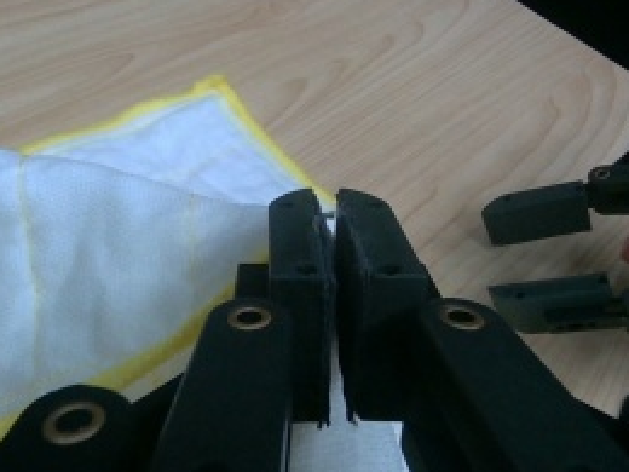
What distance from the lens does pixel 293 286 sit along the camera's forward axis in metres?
0.08

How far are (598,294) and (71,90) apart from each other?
0.23 meters

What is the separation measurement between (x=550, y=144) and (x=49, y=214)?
269mm

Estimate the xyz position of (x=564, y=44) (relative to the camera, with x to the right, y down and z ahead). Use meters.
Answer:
(0.179, -0.138, 0.385)

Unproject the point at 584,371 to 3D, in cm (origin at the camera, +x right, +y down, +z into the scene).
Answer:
(10.9, 5.5, 22.3)

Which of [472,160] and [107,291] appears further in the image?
[472,160]

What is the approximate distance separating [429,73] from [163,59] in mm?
158

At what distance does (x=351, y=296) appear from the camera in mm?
84

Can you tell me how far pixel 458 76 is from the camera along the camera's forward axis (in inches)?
12.88

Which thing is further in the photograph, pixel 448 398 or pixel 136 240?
pixel 136 240

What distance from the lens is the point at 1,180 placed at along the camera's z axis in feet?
0.51

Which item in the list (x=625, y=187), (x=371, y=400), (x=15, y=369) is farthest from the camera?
(x=625, y=187)

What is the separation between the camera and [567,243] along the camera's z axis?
0.26 metres

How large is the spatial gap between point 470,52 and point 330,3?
0.10 metres

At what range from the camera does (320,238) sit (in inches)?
3.72

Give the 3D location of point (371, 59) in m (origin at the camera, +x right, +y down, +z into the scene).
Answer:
(0.034, -0.106, 0.314)

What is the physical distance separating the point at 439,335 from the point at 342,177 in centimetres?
18.7

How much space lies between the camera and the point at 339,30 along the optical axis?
1.065ft

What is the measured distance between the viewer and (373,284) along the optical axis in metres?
0.08

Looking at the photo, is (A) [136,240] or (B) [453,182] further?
(B) [453,182]

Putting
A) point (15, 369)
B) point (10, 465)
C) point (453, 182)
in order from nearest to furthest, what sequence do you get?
point (10, 465)
point (15, 369)
point (453, 182)

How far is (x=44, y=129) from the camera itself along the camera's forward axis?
0.22 meters

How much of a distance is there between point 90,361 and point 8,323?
2.8 centimetres
